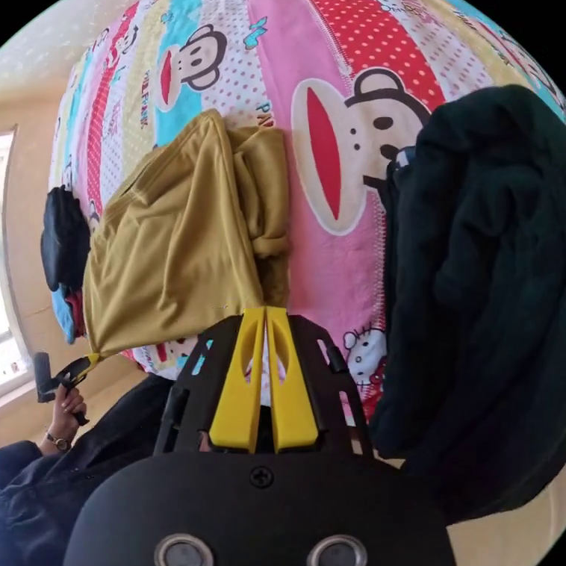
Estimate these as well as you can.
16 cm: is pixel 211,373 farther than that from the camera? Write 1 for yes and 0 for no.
0
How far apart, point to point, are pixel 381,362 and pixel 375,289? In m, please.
0.080
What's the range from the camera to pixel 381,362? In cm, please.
20.2
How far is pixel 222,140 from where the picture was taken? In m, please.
0.194
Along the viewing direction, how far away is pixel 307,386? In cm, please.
7.1
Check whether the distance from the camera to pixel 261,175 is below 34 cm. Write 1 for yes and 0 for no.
1
